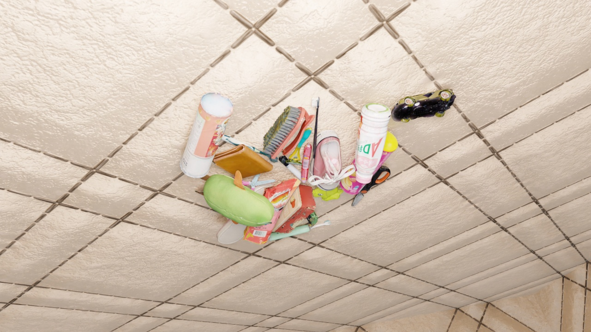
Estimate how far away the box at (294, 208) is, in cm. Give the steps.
Opposite edges: (310, 186), (281, 232)
Actual size across the view ≈ 16.4 cm
Apparent size = √((310 - 281)² + (232 - 186)²) = 54 px
Focal length ≈ 420 px
Depth = focal length · actual size / apparent size = 420 · 16.4 / 54 = 127.6 cm
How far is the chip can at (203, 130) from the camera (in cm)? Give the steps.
Opposite edges: (220, 94), (192, 177)
Actual size across the view ≈ 19.3 cm
Apparent size = √((220 - 192)² + (177 - 94)²) = 88 px
Depth = focal length · actual size / apparent size = 420 · 19.3 / 88 = 92.1 cm
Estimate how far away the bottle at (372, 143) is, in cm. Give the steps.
Opposite edges: (378, 103), (360, 182)
Actual size across the view ≈ 19.5 cm
Apparent size = √((378 - 360)² + (182 - 103)²) = 81 px
Depth = focal length · actual size / apparent size = 420 · 19.5 / 81 = 101.1 cm
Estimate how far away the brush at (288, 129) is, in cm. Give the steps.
Opposite edges: (304, 108), (268, 156)
Actual size across the view ≈ 13.8 cm
Apparent size = √((304 - 268)² + (156 - 108)²) = 60 px
Depth = focal length · actual size / apparent size = 420 · 13.8 / 60 = 96.6 cm
